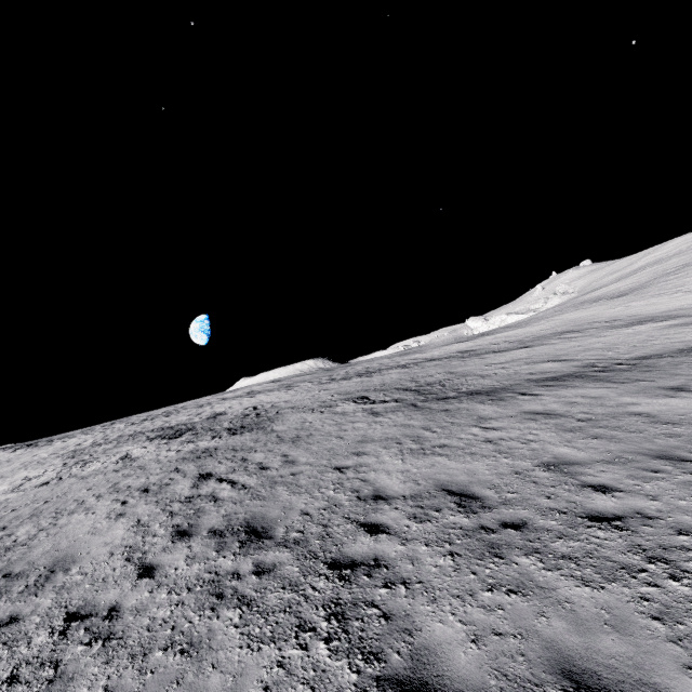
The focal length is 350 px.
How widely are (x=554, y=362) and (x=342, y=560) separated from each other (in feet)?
58.8

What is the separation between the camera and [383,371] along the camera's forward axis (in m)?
32.6

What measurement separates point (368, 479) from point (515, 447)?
12.6 feet

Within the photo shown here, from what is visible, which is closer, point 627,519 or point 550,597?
point 550,597

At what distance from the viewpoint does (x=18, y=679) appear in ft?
14.2

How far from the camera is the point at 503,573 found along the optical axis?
15.1ft

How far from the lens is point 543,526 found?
545cm

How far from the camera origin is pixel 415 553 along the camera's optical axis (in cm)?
535

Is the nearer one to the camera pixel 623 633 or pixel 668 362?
pixel 623 633

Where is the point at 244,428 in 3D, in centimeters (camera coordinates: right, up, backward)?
(-531, -434, -1817)

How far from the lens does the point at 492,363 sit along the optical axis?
75.2ft

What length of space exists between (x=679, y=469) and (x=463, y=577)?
4993 millimetres

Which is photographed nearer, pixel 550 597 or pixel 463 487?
pixel 550 597

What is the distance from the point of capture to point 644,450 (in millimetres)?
7391

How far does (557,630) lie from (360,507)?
3.95 meters

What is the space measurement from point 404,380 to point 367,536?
18248mm

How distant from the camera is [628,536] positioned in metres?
4.89

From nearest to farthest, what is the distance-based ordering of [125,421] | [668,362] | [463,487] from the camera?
[463,487] → [668,362] → [125,421]

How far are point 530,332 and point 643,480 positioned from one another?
109 feet

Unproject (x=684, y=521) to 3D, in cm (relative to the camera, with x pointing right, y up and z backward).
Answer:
(491, -254, -501)

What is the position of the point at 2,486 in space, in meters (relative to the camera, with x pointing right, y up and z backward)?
(-19.61, -8.00, -19.77)

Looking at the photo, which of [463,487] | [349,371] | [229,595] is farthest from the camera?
[349,371]

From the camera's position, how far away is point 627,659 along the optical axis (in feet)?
10.7
